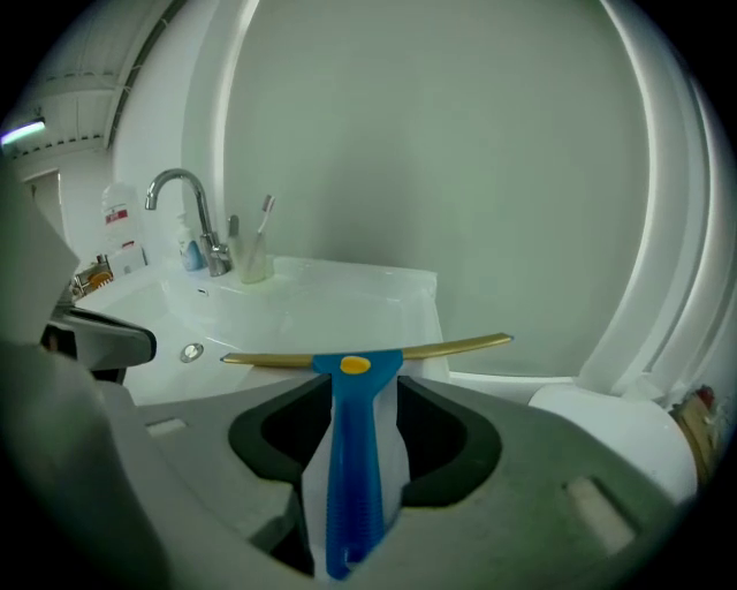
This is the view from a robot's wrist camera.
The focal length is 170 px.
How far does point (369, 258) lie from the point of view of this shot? 44.3 cm
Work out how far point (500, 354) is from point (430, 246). 41.6 cm
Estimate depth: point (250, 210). 48.0 cm
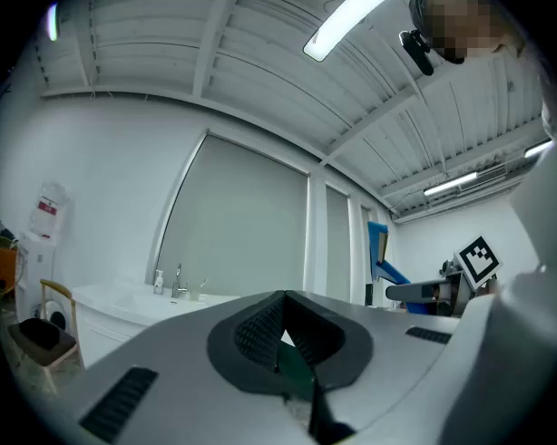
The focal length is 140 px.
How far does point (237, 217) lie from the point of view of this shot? 136.6 cm
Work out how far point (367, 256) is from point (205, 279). 263.3 cm
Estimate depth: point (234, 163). 150.4 cm
